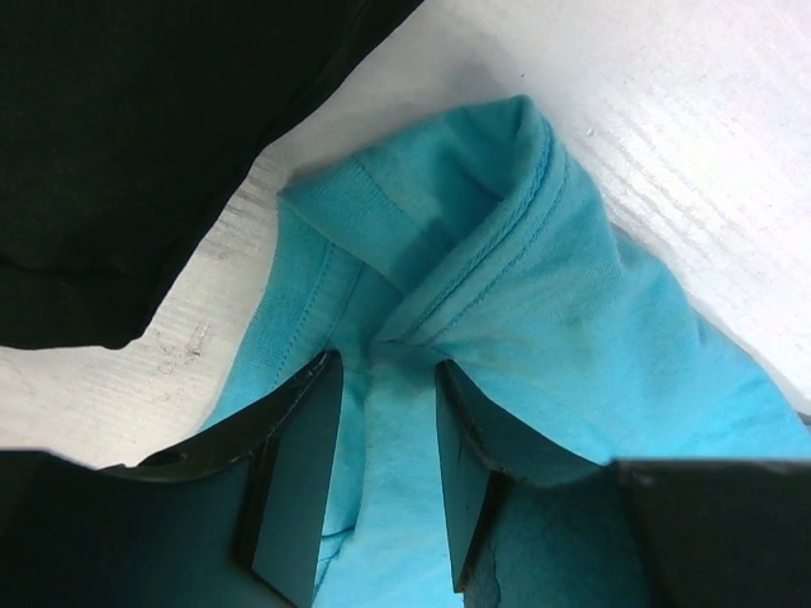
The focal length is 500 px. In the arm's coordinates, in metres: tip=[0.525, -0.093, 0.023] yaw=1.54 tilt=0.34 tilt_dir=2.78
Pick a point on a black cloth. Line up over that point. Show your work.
Black cloth: at (142, 107)
Where the gripper would land: (385, 364)
Gap right in the picture ≈ -0.037 m
Gap up in the picture ≈ 0.081 m
Picture right, in the arm's axes = (cos(yaw), sin(yaw)) = (cos(1.54), sin(1.54)) = (0.031, 1.000)
Picture up, in the arm's axes = (-sin(yaw), cos(yaw)) = (-1.000, 0.031)
Move = gap right × picture right + gap up × picture up = -0.037 × (0.031, 1.000) + 0.081 × (-1.000, 0.031) = (-0.082, -0.034) m
Target = tip + move = (0.525, -0.093) + (-0.082, -0.034) = (0.443, -0.127) m
Distance to move = √((-0.082)² + (-0.034)²) = 0.089 m
Lined up to begin with (within 0.02 m)? 0.089 ≥ 0.02, so no
